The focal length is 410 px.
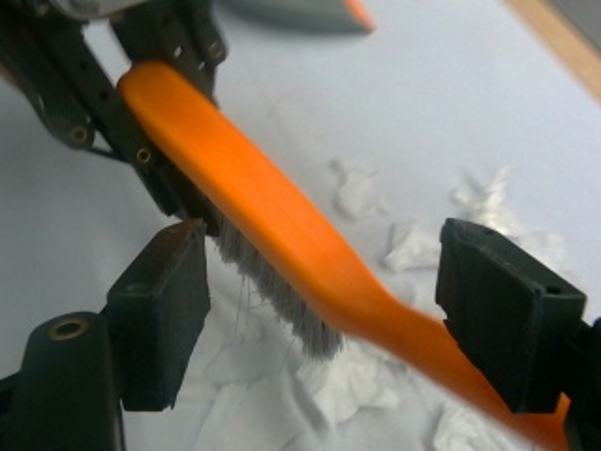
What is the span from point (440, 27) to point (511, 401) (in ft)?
1.272

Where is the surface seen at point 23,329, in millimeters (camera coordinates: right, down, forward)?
(-137, 51, 195)

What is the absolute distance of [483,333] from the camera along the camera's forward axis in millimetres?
83

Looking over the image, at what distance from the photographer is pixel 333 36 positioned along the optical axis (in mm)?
346

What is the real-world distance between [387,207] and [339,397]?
0.126 metres

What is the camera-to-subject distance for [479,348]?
85mm

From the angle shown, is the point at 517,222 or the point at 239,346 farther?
the point at 517,222

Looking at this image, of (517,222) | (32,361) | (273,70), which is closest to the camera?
(32,361)

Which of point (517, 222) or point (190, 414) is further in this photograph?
point (517, 222)

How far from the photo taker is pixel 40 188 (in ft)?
0.755

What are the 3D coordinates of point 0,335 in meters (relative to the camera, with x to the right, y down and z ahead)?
(-0.146, 0.053, 0.192)

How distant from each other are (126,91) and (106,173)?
12.0 cm

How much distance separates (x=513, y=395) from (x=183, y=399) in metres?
0.163

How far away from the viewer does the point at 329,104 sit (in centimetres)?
30.9

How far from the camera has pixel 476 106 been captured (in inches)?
13.41

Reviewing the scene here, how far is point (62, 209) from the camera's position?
0.227m

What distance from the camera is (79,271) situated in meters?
0.214
